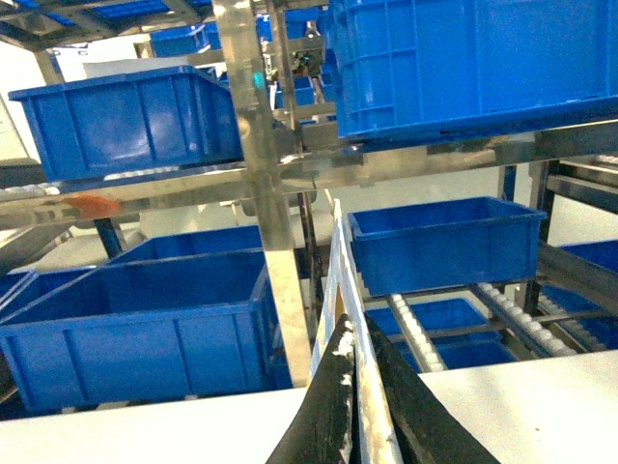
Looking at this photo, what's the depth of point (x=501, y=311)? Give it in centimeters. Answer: 88.2 centimetres.
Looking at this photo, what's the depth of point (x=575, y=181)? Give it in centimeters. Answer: 103.8 centimetres.
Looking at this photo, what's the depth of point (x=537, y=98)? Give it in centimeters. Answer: 42.0 centimetres.
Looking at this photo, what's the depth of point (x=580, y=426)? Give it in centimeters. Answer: 47.8 centimetres.
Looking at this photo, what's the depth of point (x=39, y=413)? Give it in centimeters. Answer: 70.9 centimetres.
